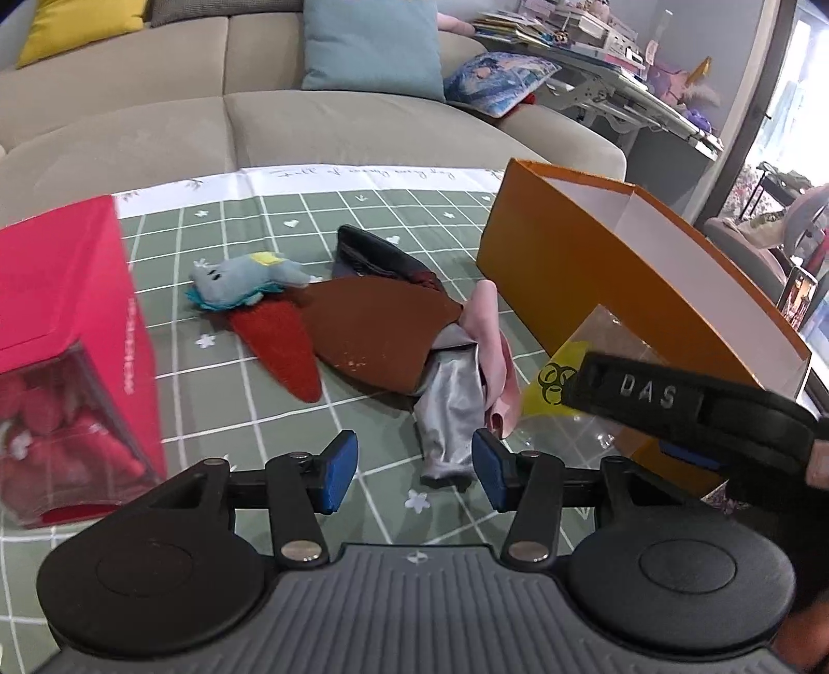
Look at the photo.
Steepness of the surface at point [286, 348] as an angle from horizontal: 15°
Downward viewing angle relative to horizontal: 43°
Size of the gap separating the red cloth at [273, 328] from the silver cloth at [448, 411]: 6.0 cm
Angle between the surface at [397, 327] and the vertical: 67°
